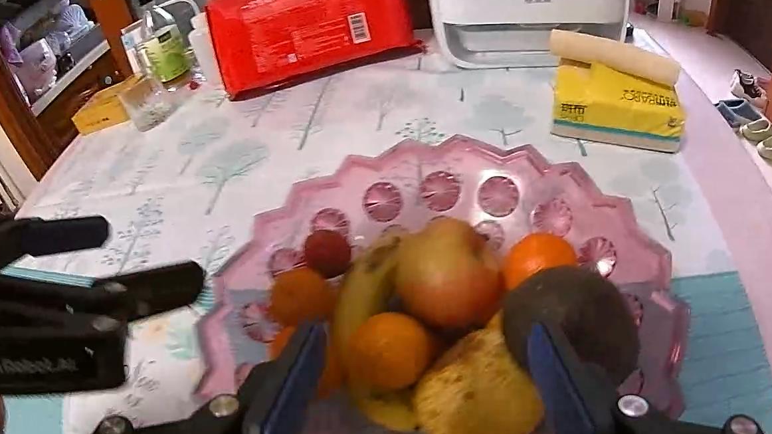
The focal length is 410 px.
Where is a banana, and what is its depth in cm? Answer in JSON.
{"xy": [364, 294], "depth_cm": 24.9}
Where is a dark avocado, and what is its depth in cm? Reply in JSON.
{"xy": [571, 296], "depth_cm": 15.9}
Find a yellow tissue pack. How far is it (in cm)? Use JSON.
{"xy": [604, 104], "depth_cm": 35.1}
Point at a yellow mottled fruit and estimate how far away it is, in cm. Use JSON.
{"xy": [478, 405], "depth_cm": 17.3}
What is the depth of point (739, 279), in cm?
25.6
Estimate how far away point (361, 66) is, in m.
0.561
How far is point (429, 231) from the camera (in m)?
0.246
